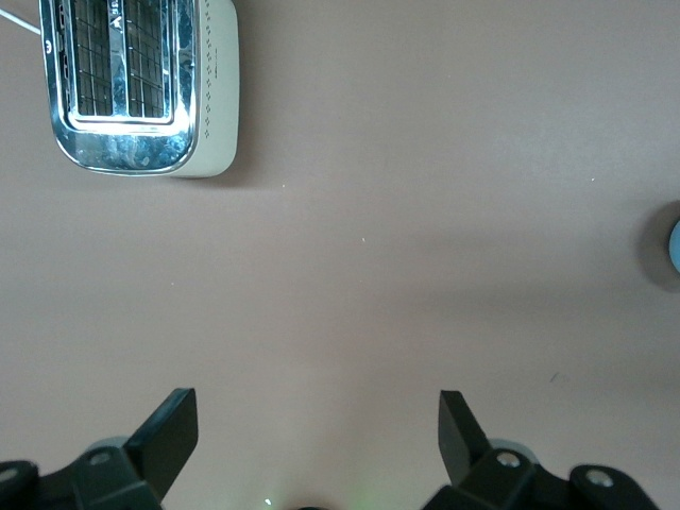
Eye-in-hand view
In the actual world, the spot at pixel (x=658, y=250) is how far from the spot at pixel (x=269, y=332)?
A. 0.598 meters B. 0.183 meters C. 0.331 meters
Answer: A
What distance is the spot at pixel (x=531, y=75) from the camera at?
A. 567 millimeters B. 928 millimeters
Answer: A
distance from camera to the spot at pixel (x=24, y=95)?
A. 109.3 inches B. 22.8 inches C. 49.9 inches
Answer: B
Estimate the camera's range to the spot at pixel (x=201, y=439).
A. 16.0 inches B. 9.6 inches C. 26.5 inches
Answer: C
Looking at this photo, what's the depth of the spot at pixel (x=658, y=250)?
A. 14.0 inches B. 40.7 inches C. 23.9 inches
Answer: C
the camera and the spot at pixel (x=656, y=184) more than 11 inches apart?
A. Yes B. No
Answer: A
